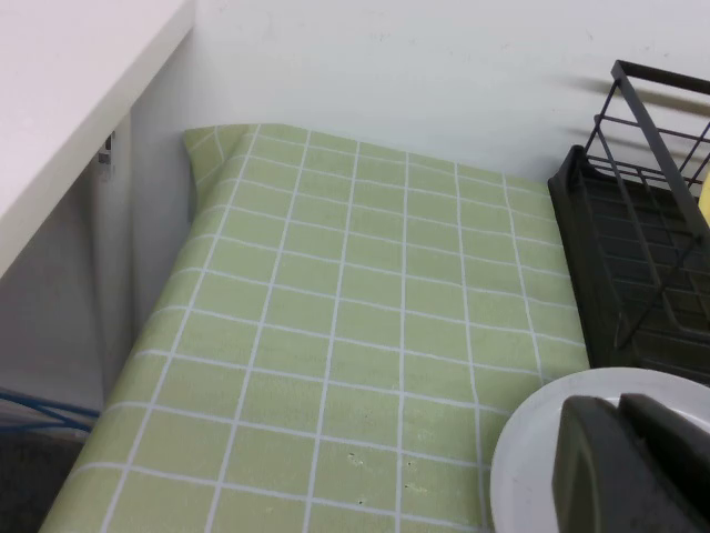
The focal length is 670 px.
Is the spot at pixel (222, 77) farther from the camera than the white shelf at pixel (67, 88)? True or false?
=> true
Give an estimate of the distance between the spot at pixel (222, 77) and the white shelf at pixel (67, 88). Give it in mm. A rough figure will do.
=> 197 mm
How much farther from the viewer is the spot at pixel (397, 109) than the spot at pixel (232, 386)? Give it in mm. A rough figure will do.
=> 267 mm
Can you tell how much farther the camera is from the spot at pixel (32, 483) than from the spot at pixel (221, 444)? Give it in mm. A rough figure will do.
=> 718 mm
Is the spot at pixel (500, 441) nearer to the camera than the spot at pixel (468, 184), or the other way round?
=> the spot at pixel (500, 441)
